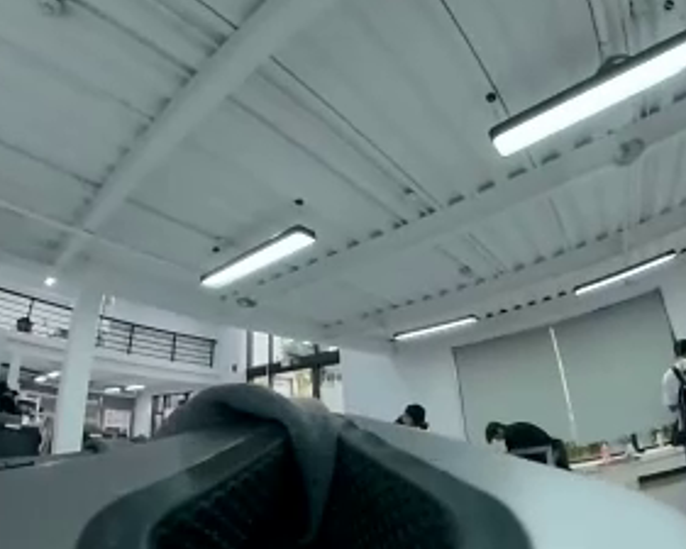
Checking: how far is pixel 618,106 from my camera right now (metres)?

1.844 m.

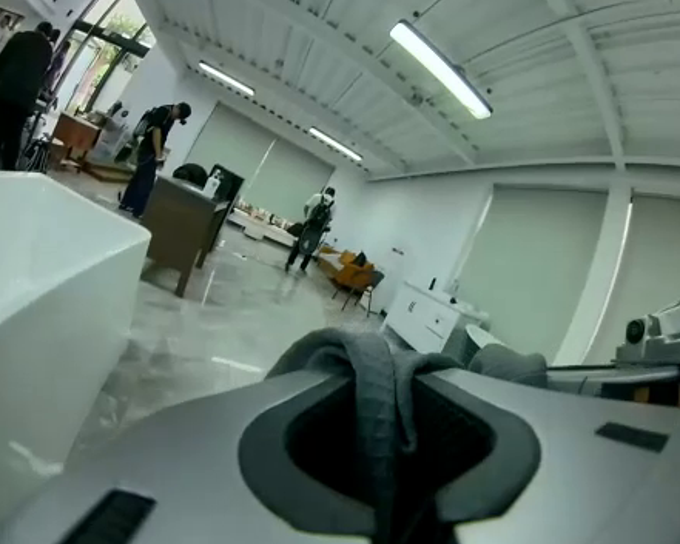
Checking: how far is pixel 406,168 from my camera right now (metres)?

4.367 m.

